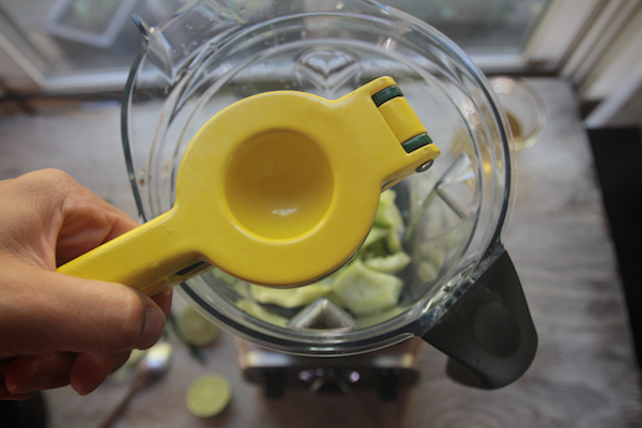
Please give distance of the black blender handle at [488, 330] from the lime slice at [208, 396].
Options: 0.142 m | 0.405 m | 0.240 m | 0.084 m
Answer: 0.240 m
depth of the lime slice at [208, 396]
Options: 0.144 m | 0.232 m | 0.372 m
Answer: 0.372 m
how far away is the black blender handle at [488, 330] from the camera in this shot
Options: 0.121 m | 0.243 m
Answer: 0.243 m
Which is closest to the camera between pixel [153, 235] and pixel [549, 297]?
Options: pixel [153, 235] | pixel [549, 297]
Answer: pixel [153, 235]
